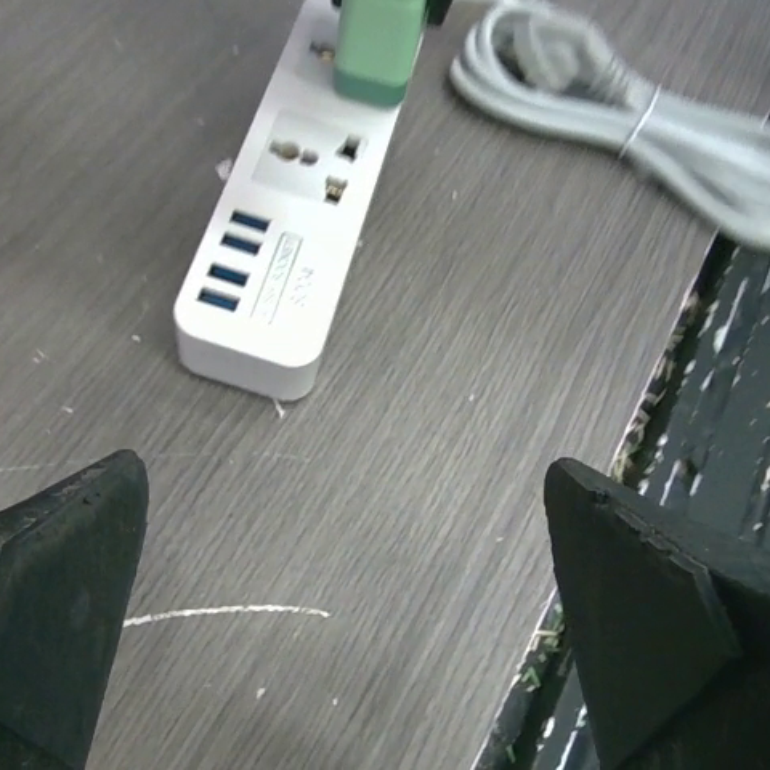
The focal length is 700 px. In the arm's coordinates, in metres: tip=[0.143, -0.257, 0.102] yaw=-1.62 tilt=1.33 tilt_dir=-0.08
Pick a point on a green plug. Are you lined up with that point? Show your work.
Green plug: at (377, 48)
Spot straight below the gripper: (314, 560)
Gap right in the image ≈ 0.011 m
Gap up in the image ≈ 0.152 m
Image right, in the arm's axes = (cos(yaw), sin(yaw)) = (cos(-1.62), sin(-1.62)) = (-0.049, -0.999)
Image up, in the arm's axes = (-sin(yaw), cos(yaw)) = (0.999, -0.049)
Move = gap right * image right + gap up * image up = 0.011 * (-0.049, -0.999) + 0.152 * (0.999, -0.049) = (0.151, -0.018) m
New position = tip + move = (0.143, -0.257) + (0.151, -0.018) = (0.294, -0.275) m
Distance to move = sqrt(0.151^2 + (-0.018)^2) = 0.152 m
Lined up (within 0.02 m)? 0.152 >= 0.02, so no
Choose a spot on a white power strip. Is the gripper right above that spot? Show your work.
White power strip: at (254, 312)
Spot straight below the gripper: (314, 560)
Gap right in the image ≈ -0.025 m
Gap up in the image ≈ 0.072 m
Image right, in the arm's axes = (cos(yaw), sin(yaw)) = (cos(-1.62), sin(-1.62)) = (-0.049, -0.999)
Image up, in the arm's axes = (-sin(yaw), cos(yaw)) = (0.999, -0.049)
Move = gap right * image right + gap up * image up = -0.025 * (-0.049, -0.999) + 0.072 * (0.999, -0.049) = (0.073, 0.021) m
New position = tip + move = (0.143, -0.257) + (0.073, 0.021) = (0.216, -0.236) m
Distance to move = sqrt(0.073^2 + 0.021^2) = 0.076 m
Lined up (within 0.02 m)? 0.076 >= 0.02, so no
